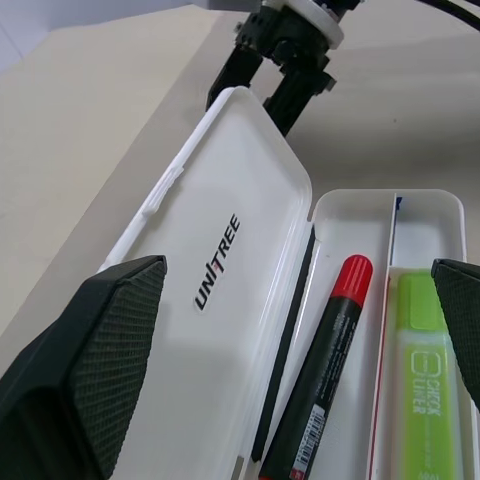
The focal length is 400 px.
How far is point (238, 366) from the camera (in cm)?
17.2
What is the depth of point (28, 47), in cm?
61.0
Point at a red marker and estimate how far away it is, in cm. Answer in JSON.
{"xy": [289, 459], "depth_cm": 15.5}
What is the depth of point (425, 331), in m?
0.178
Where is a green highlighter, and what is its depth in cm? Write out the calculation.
Pixel: (427, 444)
Edge pixels: (397, 375), (455, 375)
Size in pixels = 455 - 397 = 58 px
Actual size ≈ 2.4 cm
Depth = focal length * actual size / size in pixels = 400 * 2.4 / 58 = 16.6 cm
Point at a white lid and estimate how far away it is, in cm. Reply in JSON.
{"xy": [231, 215], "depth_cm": 18.4}
